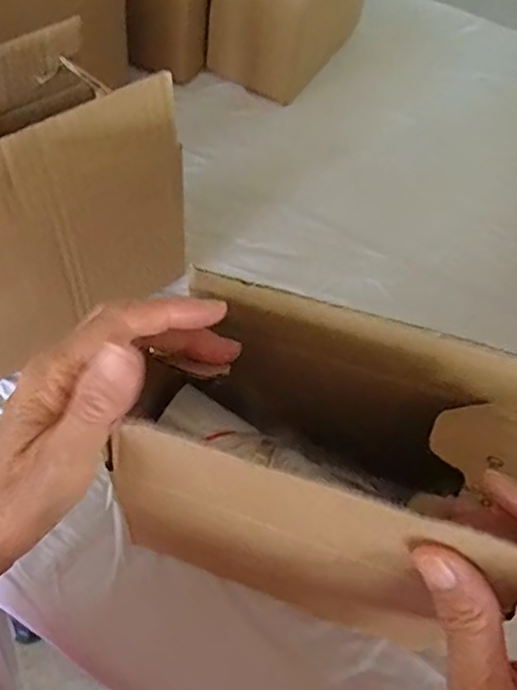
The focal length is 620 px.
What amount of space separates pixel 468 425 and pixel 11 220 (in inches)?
9.82

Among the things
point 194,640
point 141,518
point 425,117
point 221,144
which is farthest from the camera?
point 425,117

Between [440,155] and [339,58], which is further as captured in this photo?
[339,58]

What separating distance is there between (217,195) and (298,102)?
0.16 m

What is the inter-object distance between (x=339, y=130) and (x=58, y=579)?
45.4 cm

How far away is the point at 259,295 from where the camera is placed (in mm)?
271

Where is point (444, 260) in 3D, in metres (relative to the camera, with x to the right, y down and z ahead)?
(0.149, -0.068, 0.520)

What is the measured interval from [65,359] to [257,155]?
375mm

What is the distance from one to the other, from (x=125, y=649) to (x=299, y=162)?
0.41 meters

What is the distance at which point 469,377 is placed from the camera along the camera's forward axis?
11.04 inches

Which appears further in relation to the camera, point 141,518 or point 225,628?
point 225,628

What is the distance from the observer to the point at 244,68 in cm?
60.0

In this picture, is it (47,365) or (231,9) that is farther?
(231,9)

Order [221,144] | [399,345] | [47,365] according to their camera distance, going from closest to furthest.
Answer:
1. [47,365]
2. [399,345]
3. [221,144]

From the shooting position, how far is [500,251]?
20.92 inches

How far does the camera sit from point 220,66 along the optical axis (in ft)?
2.02

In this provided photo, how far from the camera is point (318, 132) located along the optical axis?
58.5 cm

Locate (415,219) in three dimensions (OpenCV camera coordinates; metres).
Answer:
(0.131, -0.105, 0.542)

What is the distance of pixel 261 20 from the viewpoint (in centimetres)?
56.3

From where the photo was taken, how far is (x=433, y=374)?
28.9 cm

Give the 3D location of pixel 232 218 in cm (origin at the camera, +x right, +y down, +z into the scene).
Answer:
(-2.2, -10.1, 50.3)

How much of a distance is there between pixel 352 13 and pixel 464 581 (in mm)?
618

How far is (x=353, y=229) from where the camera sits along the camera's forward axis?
526 mm
